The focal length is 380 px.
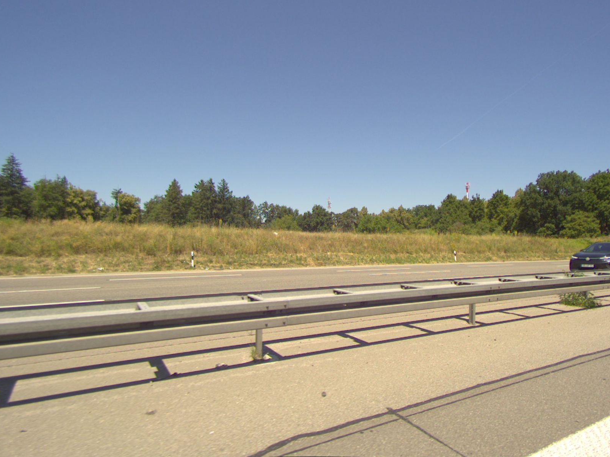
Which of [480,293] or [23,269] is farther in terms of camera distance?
[23,269]

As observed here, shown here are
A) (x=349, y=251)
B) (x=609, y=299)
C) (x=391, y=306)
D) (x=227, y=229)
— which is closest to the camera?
(x=391, y=306)

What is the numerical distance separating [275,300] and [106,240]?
22.4 m

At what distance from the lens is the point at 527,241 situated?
152 feet

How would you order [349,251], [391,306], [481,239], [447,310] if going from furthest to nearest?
[481,239]
[349,251]
[447,310]
[391,306]

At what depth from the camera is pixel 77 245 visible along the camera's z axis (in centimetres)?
2252

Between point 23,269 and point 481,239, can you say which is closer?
point 23,269

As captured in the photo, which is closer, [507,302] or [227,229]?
[507,302]

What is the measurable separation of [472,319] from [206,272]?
15008 millimetres

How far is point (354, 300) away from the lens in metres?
4.87

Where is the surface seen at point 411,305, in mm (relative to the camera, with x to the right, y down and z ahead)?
(1539, 1063, 5342)

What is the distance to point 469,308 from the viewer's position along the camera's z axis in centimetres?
648

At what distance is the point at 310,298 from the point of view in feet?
14.7

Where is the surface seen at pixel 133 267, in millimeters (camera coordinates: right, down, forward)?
(-10054, 2178, 22289)

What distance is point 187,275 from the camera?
17.1 metres

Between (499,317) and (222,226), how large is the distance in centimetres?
2448

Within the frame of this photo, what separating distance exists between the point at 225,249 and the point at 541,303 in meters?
21.3

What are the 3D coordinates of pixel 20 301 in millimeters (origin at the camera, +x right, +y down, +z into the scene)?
(-6826, 1690, 9212)

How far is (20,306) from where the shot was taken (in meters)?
8.35

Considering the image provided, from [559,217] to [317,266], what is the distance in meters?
73.0

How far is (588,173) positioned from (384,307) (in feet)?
299

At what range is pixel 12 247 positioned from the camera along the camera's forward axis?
20940mm

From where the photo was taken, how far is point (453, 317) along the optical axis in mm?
6763
